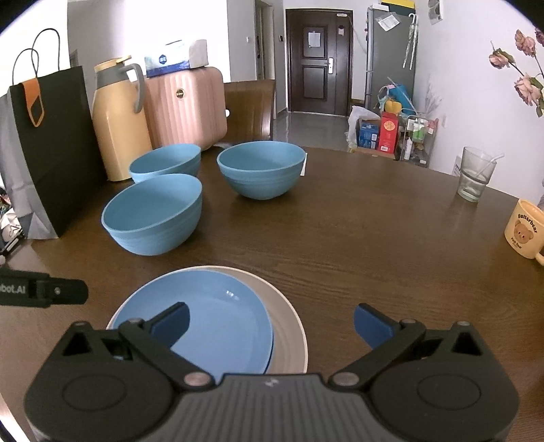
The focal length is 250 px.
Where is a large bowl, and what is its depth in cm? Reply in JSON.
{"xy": [269, 162], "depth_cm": 47.5}
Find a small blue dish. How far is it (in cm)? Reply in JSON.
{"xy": [174, 158], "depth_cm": 49.7}
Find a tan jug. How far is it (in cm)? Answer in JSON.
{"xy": [119, 123], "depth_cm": 46.3}
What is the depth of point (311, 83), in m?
3.96
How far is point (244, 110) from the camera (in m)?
0.77
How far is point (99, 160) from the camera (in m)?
0.52
